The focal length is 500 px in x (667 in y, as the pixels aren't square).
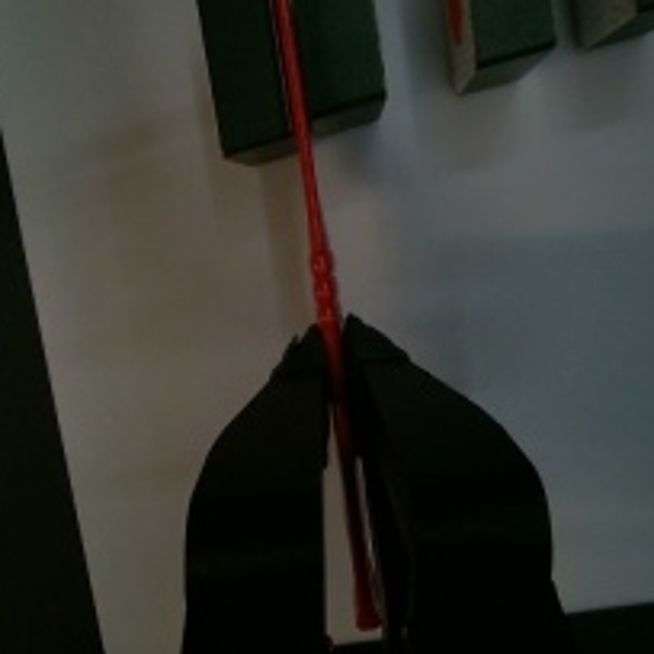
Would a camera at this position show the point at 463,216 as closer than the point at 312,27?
No

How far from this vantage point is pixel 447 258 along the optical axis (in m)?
0.17

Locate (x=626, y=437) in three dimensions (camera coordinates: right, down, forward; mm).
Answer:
(107, 29, 180)

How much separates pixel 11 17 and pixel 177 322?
10.0 centimetres

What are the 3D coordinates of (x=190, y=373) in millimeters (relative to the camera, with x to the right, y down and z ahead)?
(-51, 13, 188)

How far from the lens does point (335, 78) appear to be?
0.13 metres

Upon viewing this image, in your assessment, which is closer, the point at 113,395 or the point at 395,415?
the point at 395,415

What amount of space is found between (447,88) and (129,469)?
15.9 cm

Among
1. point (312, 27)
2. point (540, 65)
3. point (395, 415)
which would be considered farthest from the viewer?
point (540, 65)

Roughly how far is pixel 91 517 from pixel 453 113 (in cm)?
18.0

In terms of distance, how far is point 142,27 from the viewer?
16.9cm

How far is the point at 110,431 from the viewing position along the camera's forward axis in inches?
7.67

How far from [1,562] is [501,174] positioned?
0.23 m

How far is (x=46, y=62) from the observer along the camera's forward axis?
0.566 feet

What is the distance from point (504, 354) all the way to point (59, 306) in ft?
0.54

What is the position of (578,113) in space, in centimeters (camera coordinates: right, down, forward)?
(8.3, -5.2, 16.3)

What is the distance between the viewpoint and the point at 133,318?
7.34 inches

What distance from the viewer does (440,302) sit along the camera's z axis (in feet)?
0.58

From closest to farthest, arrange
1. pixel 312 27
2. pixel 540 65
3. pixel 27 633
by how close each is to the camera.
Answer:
pixel 312 27 < pixel 540 65 < pixel 27 633

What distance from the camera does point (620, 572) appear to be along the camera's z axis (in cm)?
18.9

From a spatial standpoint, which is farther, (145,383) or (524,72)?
(145,383)

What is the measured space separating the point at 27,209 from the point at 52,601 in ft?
0.40

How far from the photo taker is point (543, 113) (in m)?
0.16
